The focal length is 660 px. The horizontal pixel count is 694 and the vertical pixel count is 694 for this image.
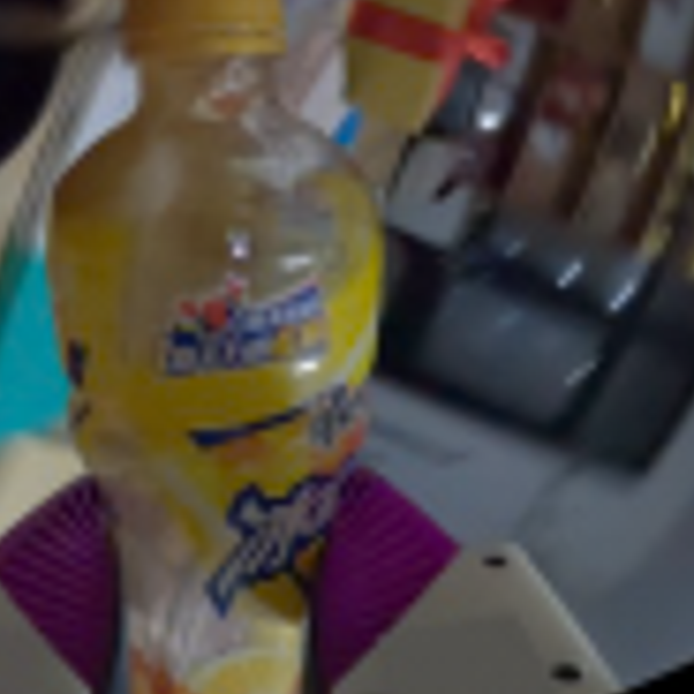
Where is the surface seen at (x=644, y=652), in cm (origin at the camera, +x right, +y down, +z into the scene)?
(187.1, 195.0, 334.8)

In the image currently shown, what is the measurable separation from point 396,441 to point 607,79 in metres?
2.397

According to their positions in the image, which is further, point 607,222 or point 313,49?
point 607,222

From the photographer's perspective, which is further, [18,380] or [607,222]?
[607,222]

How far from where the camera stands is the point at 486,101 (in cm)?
293.3

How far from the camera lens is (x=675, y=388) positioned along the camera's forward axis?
3498 mm

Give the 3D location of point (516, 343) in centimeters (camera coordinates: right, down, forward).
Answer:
(95.7, 0.9, 364.5)

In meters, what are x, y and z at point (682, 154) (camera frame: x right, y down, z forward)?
(1.686, -0.823, 2.837)

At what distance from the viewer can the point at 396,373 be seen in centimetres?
389.6

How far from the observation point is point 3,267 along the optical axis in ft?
0.954

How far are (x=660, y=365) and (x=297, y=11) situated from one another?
11.570 ft

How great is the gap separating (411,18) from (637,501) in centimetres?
389.6

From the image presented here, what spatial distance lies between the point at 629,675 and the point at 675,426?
1.570m

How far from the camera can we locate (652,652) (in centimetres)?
327.1

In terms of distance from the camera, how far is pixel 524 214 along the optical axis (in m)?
3.349

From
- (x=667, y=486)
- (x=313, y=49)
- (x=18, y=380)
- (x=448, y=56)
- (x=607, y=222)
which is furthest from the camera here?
(x=667, y=486)

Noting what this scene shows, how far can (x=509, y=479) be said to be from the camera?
397.8cm

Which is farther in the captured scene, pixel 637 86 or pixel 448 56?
pixel 637 86

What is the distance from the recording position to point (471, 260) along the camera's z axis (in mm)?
3518

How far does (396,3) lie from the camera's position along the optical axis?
639 mm

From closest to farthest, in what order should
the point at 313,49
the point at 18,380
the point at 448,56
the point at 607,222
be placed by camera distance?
the point at 18,380 → the point at 313,49 → the point at 448,56 → the point at 607,222

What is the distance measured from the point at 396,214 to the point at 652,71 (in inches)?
61.54

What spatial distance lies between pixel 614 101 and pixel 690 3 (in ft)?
2.112
